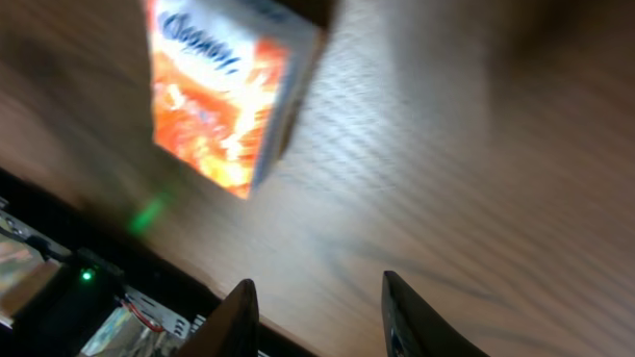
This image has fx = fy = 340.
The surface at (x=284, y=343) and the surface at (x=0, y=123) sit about 0.30 meters from each other.
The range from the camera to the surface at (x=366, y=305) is 0.23 meters.
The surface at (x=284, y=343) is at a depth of 0.33 meters.
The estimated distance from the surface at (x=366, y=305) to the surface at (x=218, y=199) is 0.12 meters.
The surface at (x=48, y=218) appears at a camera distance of 0.31 meters.
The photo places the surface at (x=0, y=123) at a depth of 0.25 meters.
